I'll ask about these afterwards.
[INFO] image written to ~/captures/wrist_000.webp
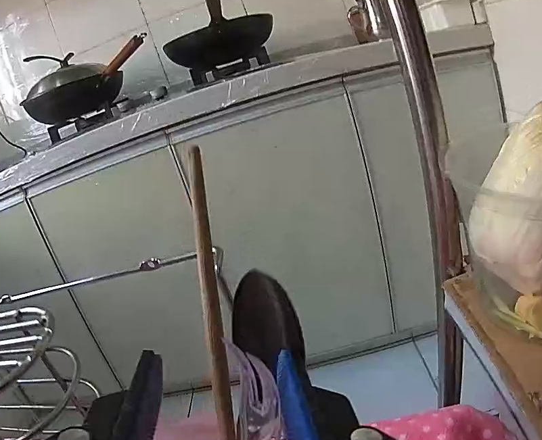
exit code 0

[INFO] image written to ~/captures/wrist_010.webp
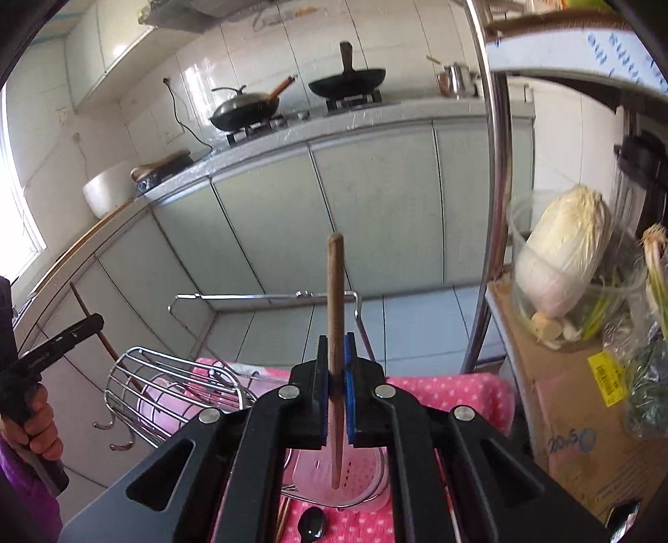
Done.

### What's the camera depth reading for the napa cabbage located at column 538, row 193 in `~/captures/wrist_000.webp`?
0.293 meters

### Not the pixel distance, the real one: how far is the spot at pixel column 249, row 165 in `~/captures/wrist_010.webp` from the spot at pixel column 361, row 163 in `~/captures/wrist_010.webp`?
0.378 meters

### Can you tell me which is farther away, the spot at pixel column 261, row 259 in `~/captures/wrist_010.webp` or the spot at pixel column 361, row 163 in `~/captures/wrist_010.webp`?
the spot at pixel column 261, row 259 in `~/captures/wrist_010.webp`

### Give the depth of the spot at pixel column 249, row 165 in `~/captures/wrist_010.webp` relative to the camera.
0.784 meters

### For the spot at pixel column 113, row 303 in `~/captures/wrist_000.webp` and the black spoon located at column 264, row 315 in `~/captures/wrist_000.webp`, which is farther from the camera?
the spot at pixel column 113, row 303 in `~/captures/wrist_000.webp`

